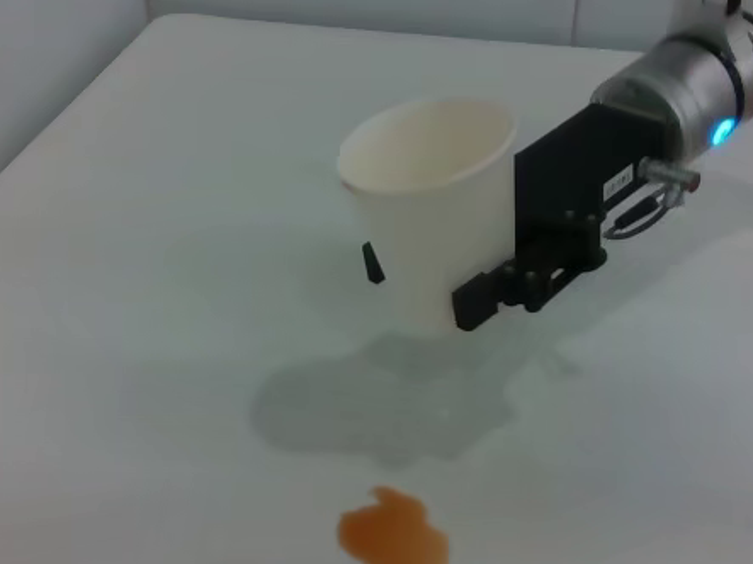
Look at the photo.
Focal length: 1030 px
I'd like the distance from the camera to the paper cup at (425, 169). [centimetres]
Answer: 44.1 cm.
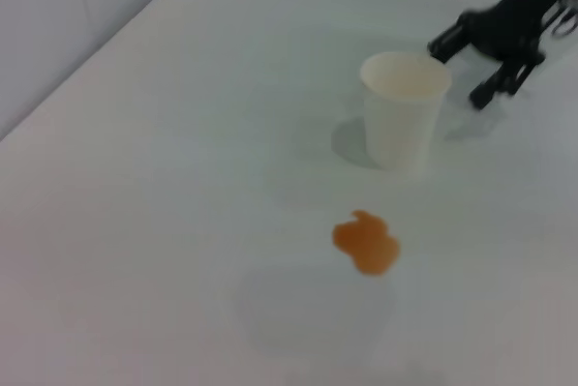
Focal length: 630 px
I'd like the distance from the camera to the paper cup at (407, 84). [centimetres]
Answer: 52.4 cm.
